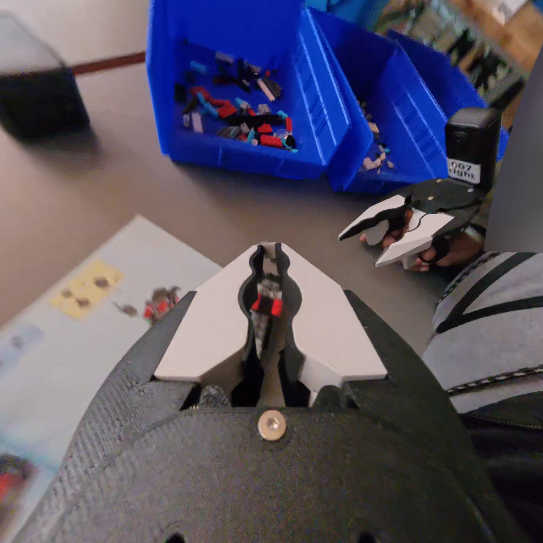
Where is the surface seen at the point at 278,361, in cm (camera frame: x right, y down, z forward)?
(0.7, 9.4, 23.9)

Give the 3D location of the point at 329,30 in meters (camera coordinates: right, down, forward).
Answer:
(0.098, -0.413, 0.390)

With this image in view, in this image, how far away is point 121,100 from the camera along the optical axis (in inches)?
11.48

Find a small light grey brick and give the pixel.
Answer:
(269,250)

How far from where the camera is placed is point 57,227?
0.213 meters

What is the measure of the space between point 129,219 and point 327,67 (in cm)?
31.5

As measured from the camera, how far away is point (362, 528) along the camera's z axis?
3.8cm

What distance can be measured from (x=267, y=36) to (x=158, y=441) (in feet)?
1.813

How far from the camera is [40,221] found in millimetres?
210

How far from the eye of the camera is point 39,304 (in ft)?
0.610

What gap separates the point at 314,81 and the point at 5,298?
1.406 ft

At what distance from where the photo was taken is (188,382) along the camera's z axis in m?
0.063

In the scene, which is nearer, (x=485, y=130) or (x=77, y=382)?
(x=77, y=382)

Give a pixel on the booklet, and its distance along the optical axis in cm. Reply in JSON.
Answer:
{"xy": [103, 293], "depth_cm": 20.4}

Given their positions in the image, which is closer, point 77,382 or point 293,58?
point 77,382

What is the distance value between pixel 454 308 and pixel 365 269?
0.432 feet

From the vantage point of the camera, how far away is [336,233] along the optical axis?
340 millimetres

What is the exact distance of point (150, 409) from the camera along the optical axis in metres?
0.057

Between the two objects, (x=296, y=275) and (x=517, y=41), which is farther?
(x=517, y=41)
